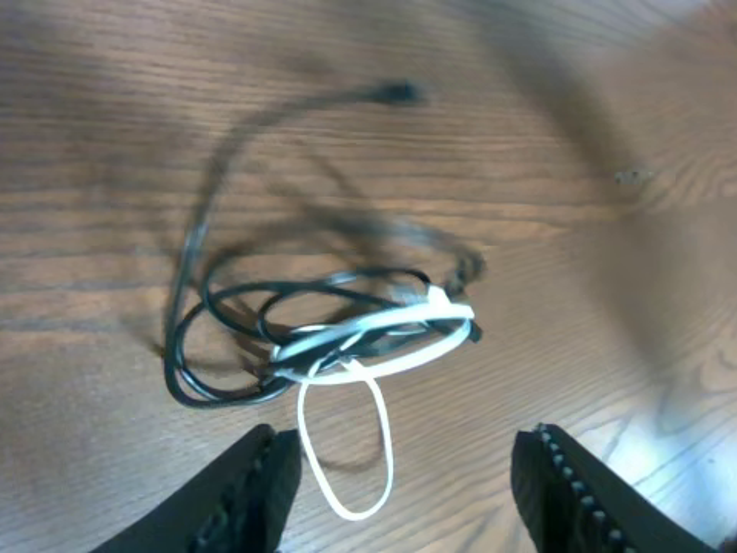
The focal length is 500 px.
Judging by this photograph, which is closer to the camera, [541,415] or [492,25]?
[541,415]

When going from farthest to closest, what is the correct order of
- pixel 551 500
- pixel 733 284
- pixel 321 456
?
pixel 733 284 > pixel 321 456 > pixel 551 500

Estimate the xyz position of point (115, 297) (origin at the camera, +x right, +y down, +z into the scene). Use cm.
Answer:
(-11.7, 1.0, 24.2)

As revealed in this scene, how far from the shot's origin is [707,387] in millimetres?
539

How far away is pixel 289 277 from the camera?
0.289 meters

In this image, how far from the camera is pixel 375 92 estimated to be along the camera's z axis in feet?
1.129

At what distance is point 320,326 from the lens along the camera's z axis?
0.292 meters

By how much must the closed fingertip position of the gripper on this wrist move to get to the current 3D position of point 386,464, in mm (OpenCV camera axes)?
(4, 81, 209)

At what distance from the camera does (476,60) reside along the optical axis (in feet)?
1.336

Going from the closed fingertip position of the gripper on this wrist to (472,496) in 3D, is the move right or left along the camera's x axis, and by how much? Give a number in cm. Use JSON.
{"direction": "right", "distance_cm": 6.4}

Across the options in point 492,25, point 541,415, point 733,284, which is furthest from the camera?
point 733,284

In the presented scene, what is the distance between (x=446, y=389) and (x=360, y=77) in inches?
8.64

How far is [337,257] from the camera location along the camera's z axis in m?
0.308

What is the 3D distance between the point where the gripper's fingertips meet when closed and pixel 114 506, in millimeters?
191

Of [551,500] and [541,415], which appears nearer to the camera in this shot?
[551,500]

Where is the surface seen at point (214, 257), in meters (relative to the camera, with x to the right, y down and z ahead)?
(-0.080, -0.010, 0.269)

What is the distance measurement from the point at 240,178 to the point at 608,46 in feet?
1.528

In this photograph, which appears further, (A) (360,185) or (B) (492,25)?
(B) (492,25)

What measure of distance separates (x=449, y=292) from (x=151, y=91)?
0.714 feet

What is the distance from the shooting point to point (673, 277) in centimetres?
53.4

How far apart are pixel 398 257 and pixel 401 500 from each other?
15.3cm

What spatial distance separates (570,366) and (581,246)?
0.369 feet

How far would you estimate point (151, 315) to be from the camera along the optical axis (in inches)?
9.78

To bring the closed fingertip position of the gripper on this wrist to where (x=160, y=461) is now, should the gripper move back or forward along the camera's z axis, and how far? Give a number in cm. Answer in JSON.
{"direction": "forward", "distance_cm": 14.6}

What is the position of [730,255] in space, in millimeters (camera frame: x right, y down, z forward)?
(486, -28, 628)

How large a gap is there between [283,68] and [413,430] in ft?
0.787

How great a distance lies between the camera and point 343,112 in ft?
1.071
